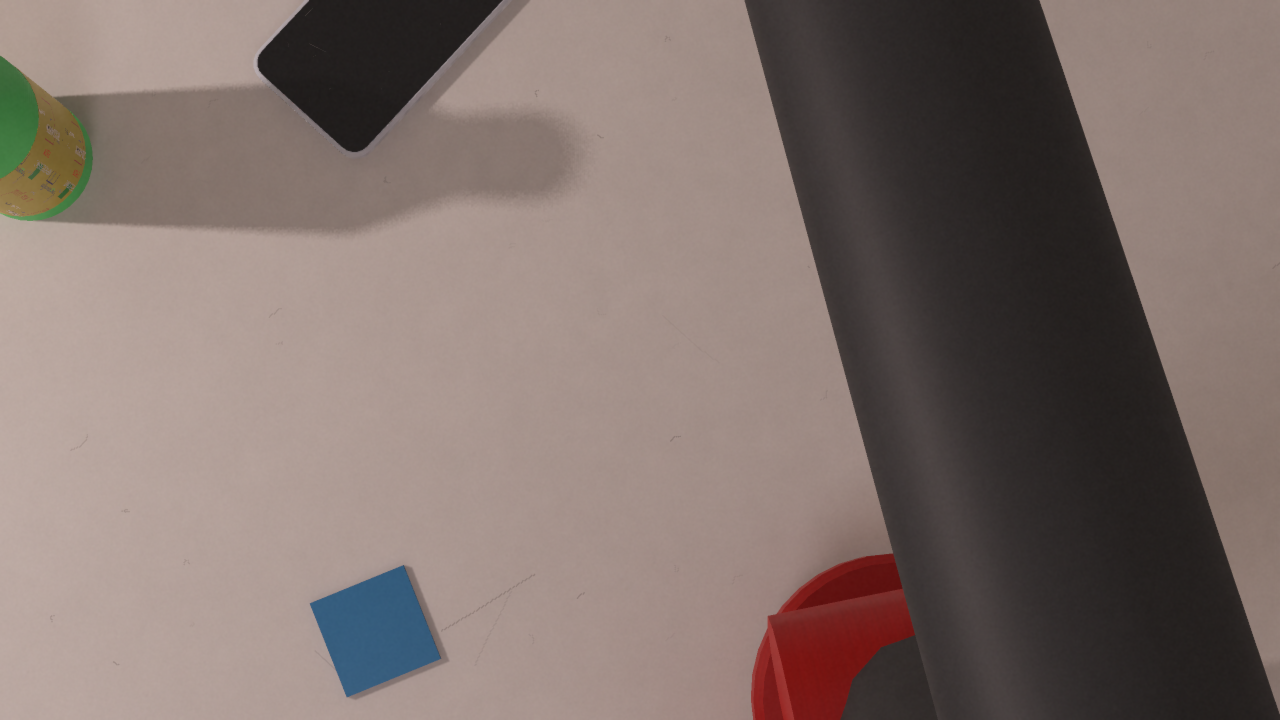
How far is the tile from where the picture was taken in metres?
=> 1.118 m.
Set the gripper width for the tile: how wide is it in metres?
=> 0.046 m.
